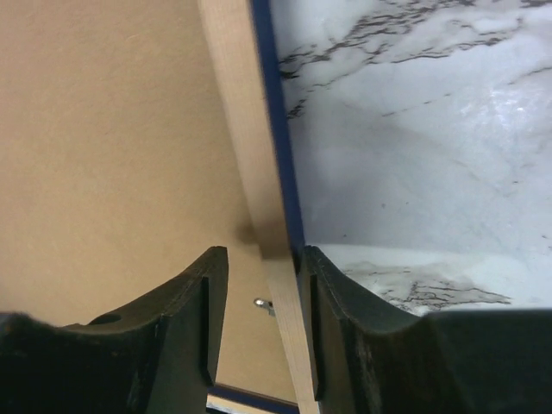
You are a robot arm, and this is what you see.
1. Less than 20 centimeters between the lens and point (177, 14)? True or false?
True.
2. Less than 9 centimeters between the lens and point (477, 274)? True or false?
False.
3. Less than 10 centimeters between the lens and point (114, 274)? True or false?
False.
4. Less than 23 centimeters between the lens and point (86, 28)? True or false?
True.
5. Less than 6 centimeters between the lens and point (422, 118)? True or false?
False.
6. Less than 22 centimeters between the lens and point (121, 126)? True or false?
True.
